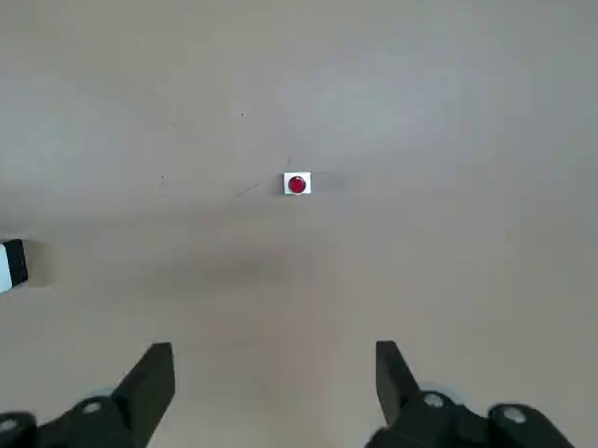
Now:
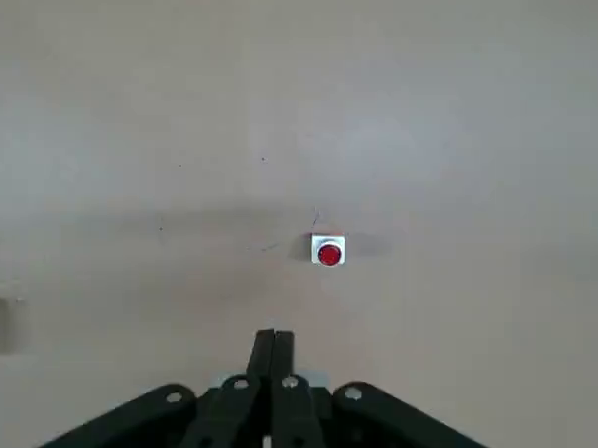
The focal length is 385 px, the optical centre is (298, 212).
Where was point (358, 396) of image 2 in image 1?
on the gripper
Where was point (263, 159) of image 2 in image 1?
[241, 112]
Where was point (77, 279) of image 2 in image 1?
[95, 221]
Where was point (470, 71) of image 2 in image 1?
[408, 30]
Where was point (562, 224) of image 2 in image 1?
[489, 154]
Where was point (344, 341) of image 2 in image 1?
[316, 260]
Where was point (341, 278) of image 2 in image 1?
[311, 208]
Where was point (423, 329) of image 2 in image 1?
[380, 246]
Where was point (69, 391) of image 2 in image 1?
[96, 313]
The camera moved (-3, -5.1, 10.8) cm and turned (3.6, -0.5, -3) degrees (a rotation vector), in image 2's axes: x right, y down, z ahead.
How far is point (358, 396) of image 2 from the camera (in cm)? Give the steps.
In image 1: it moves with the camera, so can't triangulate
Depth ≈ 9.9 cm
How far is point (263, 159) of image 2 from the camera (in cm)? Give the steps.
In image 1: (241, 112)
Lens distortion: small
With the camera's turn undone = (241, 112) rotated by (-3.6, 0.5, 3) degrees = (250, 135)
Shift in y = 135 − 159 = -24 px
Pixels from centre = 135 − 212 = -77 px
Depth = (focal length × move down − pixels from centre × move ahead) ÷ shift = (385 × (-5.1) − (-77) × 10.8) ÷ (-24) = (-1963.5 − (-831.6)) ÷ (-24) = -1131.9 ÷ (-24) = 47.2 cm
